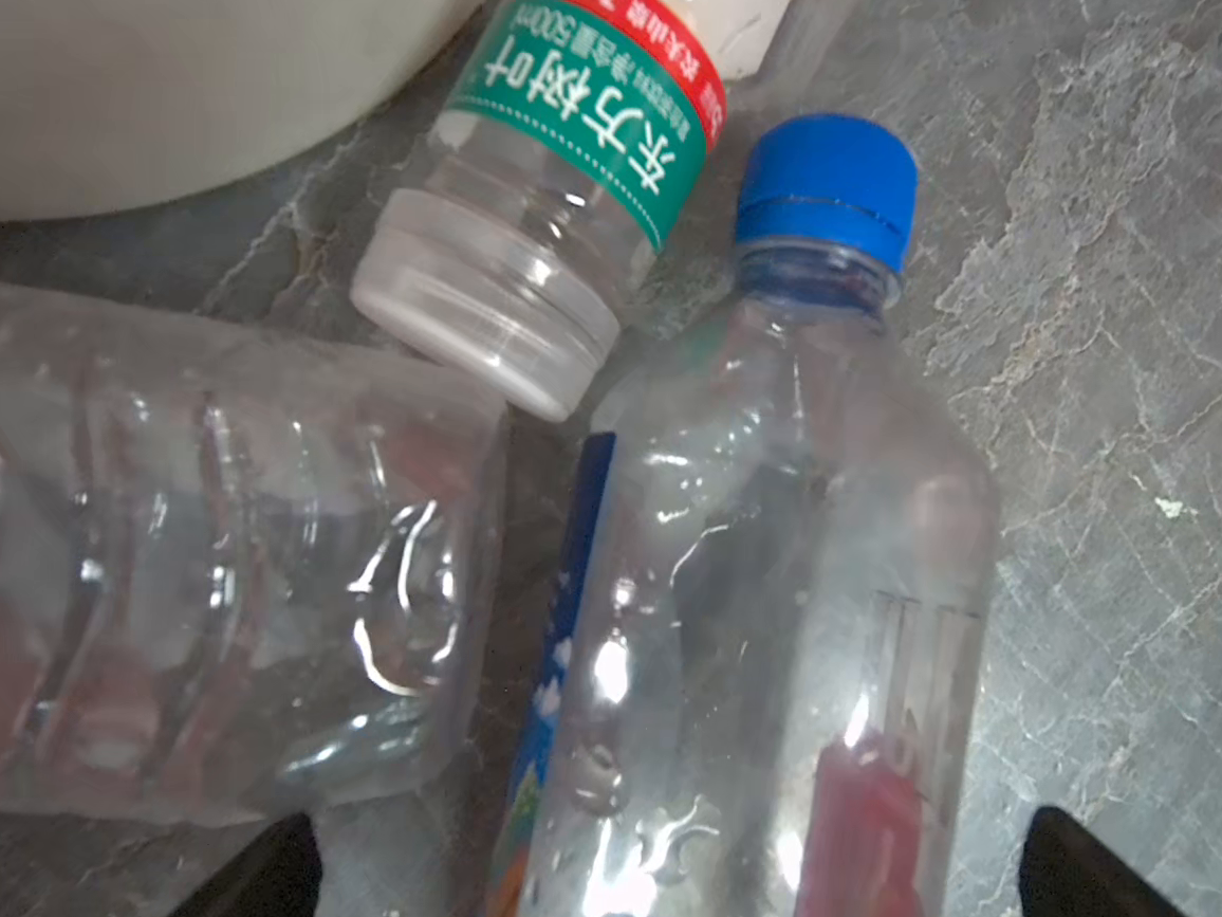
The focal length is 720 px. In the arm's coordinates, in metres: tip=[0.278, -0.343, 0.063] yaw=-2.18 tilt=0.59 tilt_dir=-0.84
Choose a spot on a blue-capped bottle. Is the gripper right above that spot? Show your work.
Blue-capped bottle: pixel (722, 854)
Going straight down, the gripper lands at: (663, 858)
Error right in the image ≈ 0.007 m
Error up in the image ≈ 0.002 m
Image right, in the arm's axes = (cos(yaw), sin(yaw)) = (cos(-2.18), sin(-2.18)) = (-0.572, -0.820)
Image up, in the arm's axes = (-sin(yaw), cos(yaw)) = (0.820, -0.572)
Move = error right * image right + error up * image up = 0.007 * (-0.572, -0.820) + 0.002 * (0.820, -0.572) = (-0.002, -0.007) m
Goal = tip + move = (0.278, -0.343) + (-0.002, -0.007) = (0.276, -0.350) m
Length of the move = sqrt((-0.002)^2 + (-0.007)^2) = 0.007 m
Lined up (within 0.02 m)? 0.007 < 0.02, so yes
